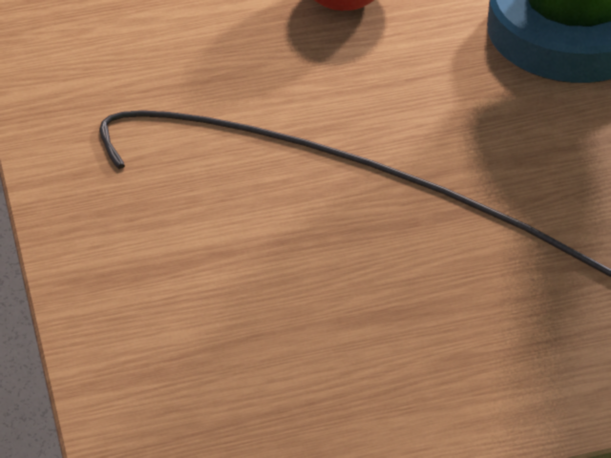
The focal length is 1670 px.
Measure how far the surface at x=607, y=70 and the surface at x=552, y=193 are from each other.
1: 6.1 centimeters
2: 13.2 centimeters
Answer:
2
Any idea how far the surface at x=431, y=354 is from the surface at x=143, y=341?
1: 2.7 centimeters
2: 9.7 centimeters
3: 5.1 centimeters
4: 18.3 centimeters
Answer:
4
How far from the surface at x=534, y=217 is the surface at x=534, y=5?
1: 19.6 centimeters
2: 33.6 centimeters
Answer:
1
